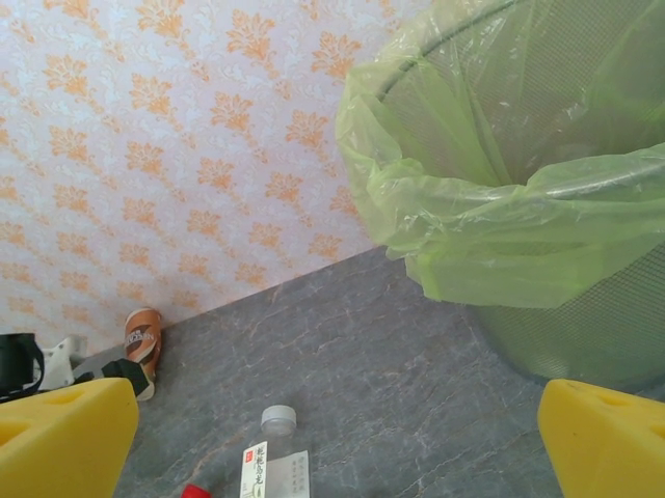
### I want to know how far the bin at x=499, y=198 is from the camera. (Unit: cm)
About 19.7cm.

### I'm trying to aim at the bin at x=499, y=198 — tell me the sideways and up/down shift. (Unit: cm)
Move the gripper 7.9cm right and 0.7cm up.

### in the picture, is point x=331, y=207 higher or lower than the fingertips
Point x=331, y=207 is higher in the picture.

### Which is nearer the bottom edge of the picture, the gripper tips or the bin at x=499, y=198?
The gripper tips are nearer the bottom of the picture than the bin at x=499, y=198.

